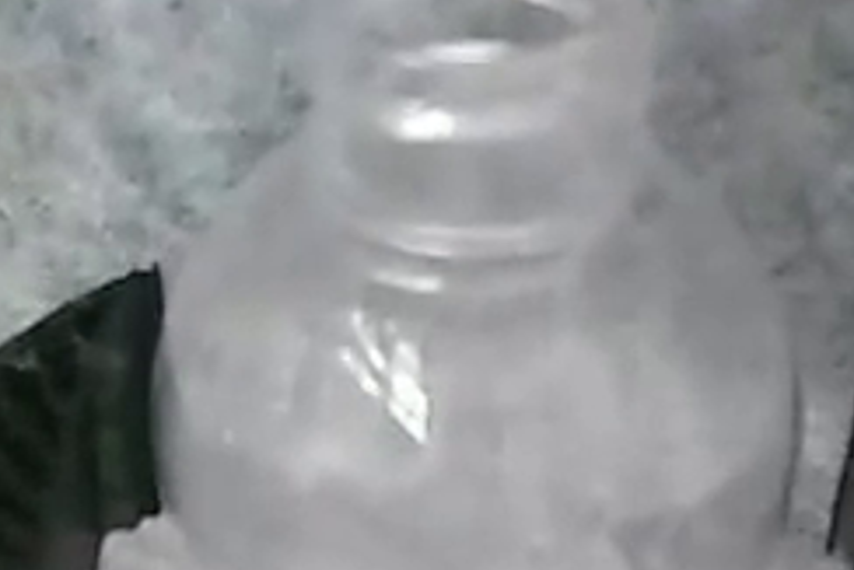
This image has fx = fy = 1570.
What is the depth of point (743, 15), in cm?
10.6
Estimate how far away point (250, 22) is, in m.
0.114
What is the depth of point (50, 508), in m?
0.104
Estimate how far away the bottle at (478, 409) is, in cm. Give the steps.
Real size ~ 4.7 cm
Endpoints: (159, 409), (796, 409)
Size in the image = 796 - 159 = 637 px
Distance = focal length * real size / size in the image = 1570 * 4.7 / 637 = 11.6 cm
